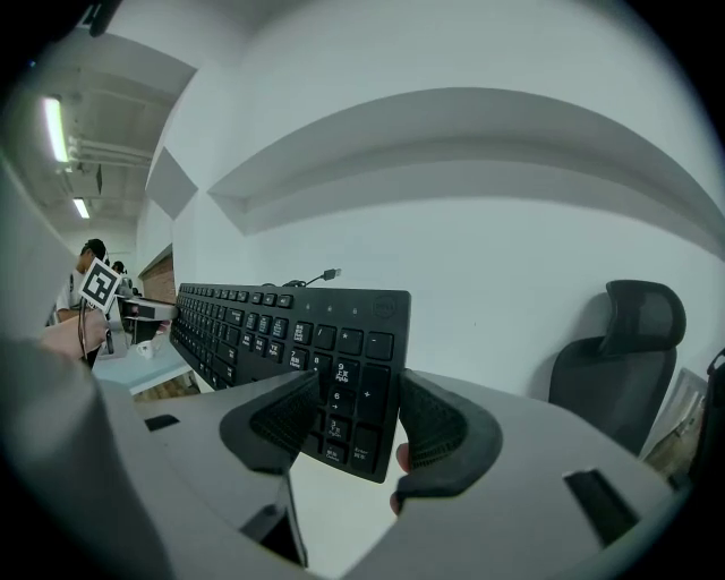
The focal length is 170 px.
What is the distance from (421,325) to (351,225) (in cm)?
30.8

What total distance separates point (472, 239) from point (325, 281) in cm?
38.8

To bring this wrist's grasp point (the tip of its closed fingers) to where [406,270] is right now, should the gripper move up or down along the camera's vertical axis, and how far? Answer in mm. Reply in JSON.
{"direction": "up", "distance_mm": 90}

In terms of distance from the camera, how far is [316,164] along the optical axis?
16.67 inches

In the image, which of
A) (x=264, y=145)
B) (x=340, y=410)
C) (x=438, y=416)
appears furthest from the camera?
(x=264, y=145)

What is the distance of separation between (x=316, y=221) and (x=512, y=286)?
1.729 ft

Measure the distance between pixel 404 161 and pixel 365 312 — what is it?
1.377 feet

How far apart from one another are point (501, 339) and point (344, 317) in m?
0.424

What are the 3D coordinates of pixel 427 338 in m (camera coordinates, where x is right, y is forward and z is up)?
(0.160, 0.399, -0.130)

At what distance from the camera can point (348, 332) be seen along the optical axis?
112 mm

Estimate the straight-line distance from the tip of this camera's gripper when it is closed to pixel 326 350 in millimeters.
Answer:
21

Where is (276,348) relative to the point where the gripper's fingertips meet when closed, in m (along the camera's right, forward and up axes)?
(-0.061, 0.016, 0.003)

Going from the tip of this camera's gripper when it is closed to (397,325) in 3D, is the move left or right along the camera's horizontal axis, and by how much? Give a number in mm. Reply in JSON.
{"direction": "right", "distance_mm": 29}

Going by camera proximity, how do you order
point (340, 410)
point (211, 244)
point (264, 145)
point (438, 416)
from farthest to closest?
point (211, 244)
point (264, 145)
point (340, 410)
point (438, 416)

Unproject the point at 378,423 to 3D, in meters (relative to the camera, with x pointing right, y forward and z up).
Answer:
(0.010, 0.093, -0.089)

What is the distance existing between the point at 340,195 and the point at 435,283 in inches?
13.16

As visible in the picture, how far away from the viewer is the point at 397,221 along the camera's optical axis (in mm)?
390

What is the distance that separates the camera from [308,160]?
0.396 metres

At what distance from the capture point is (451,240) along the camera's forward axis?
13.97 inches

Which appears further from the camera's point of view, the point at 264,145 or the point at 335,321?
the point at 264,145

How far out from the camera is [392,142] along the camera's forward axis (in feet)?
1.131

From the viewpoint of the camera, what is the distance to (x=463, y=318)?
1.197 ft

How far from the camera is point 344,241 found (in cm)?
44.0

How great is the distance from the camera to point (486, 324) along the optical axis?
13.67 inches

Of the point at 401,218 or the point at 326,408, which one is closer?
the point at 326,408

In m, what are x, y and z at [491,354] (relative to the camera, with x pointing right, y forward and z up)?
(0.316, 0.348, -0.169)

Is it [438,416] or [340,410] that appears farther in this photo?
[340,410]
